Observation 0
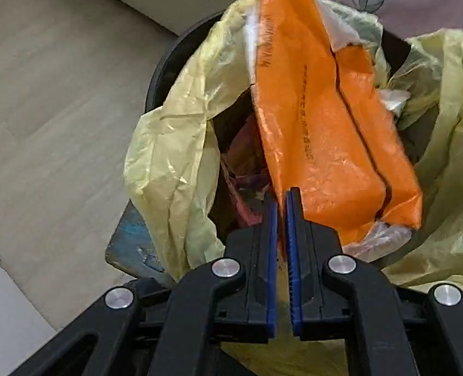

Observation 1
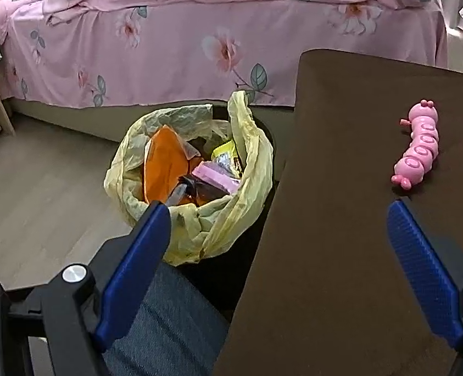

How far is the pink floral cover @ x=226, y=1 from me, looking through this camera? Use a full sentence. The z-distance from the camera to the pink floral cover @ x=226, y=1 is 65.7 cm.
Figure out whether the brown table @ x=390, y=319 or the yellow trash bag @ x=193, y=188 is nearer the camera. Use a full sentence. Of the yellow trash bag @ x=193, y=188 and the brown table @ x=390, y=319, the one in front from the camera's view is the brown table.
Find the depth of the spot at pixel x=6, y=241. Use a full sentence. Measured from the camera, the spot at pixel x=6, y=241 is 99.6 cm away.
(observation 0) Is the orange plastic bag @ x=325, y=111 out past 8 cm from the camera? yes
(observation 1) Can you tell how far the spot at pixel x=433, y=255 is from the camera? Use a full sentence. The distance between the lens and the spot at pixel x=433, y=255 is 7.9 cm.
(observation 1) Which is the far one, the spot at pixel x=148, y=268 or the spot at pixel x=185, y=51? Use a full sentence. Of the spot at pixel x=148, y=268 and the spot at pixel x=185, y=51, the one with the larger depth is the spot at pixel x=185, y=51.
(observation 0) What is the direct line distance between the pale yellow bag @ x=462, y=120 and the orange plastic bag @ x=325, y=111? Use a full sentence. A string stretched from the pale yellow bag @ x=462, y=120 to the orange plastic bag @ x=325, y=111 would measure 10.1 cm.
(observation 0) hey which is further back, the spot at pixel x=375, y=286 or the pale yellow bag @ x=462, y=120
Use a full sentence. Checking the spot at pixel x=375, y=286 against the pale yellow bag @ x=462, y=120, the farther from the camera turns out to be the pale yellow bag @ x=462, y=120.
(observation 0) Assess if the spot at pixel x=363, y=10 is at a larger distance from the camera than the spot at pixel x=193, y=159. yes
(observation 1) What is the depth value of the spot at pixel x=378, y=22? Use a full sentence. The camera's distance to the spot at pixel x=378, y=22 comes out to 55.1 cm.
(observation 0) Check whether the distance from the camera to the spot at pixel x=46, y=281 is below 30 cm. no
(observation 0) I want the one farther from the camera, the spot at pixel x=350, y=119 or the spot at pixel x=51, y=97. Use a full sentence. Of the two, the spot at pixel x=350, y=119 and the spot at pixel x=51, y=97, the farther is the spot at pixel x=51, y=97.
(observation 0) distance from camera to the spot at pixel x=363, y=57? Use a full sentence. The z-distance from the camera to the spot at pixel x=363, y=57 is 18.0 cm.
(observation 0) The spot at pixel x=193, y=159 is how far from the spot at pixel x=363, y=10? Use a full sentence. Between the spot at pixel x=363, y=10 and the spot at pixel x=193, y=159, the distance is 50.0 cm.
